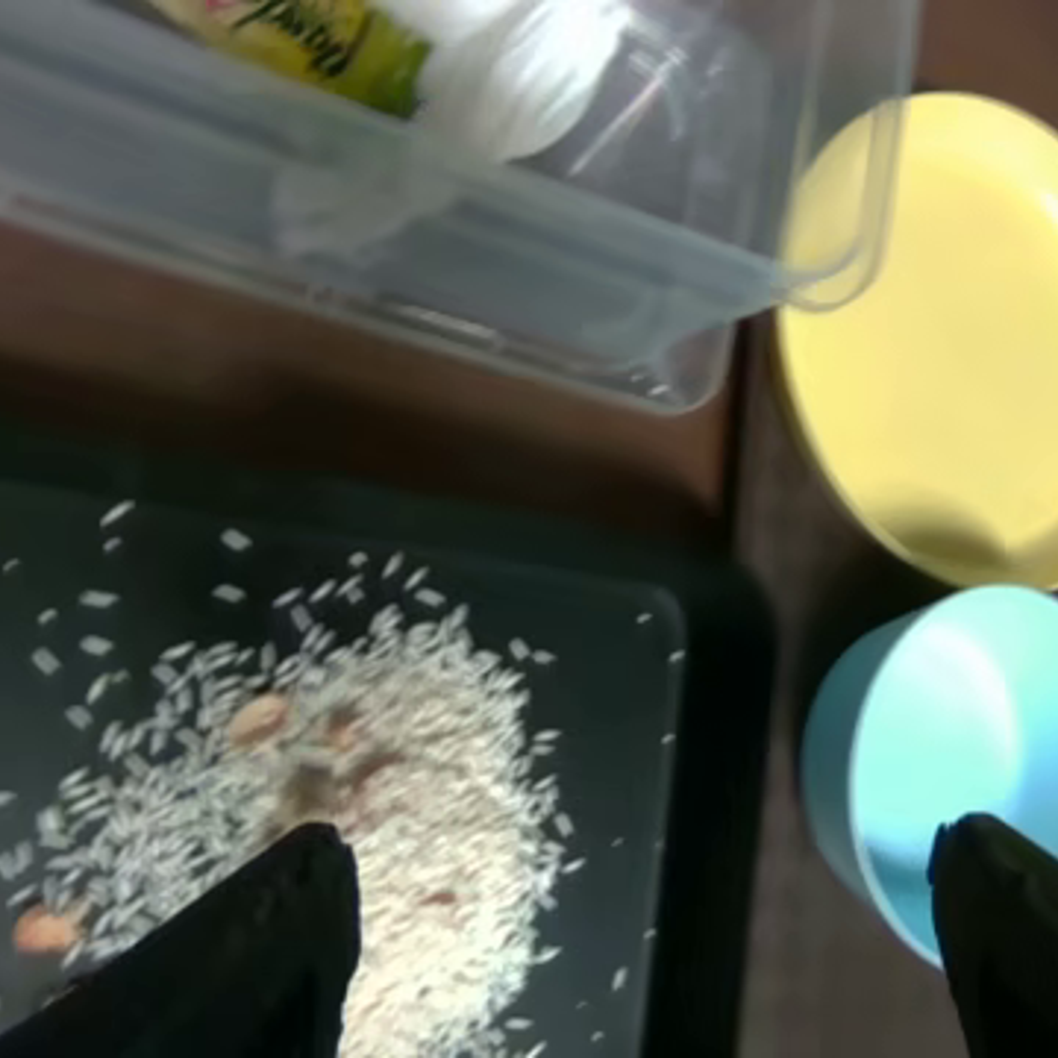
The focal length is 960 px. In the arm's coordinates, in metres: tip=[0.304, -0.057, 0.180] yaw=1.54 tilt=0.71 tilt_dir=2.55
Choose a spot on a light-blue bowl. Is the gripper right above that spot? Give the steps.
Light-blue bowl: at (977, 706)
Where the gripper would land: (351, 729)
Offset right in the picture ≈ 0.209 m
Offset up in the picture ≈ 0.004 m
Picture right, in the arm's axes = (cos(yaw), sin(yaw)) = (cos(1.54), sin(1.54)) = (0.031, 1.000)
Picture up, in the arm's axes = (-sin(yaw), cos(yaw)) = (-1.000, 0.031)
Move = offset right × picture right + offset up × picture up = 0.209 × (0.031, 1.000) + 0.004 × (-1.000, 0.031) = (0.002, 0.209) m
Target = tip + move = (0.304, -0.057) + (0.002, 0.209) = (0.306, 0.152) m
Distance to move = √(0.002² + 0.209²) = 0.209 m
Lined up (within 0.02 m)? 0.209 ≥ 0.02, so no
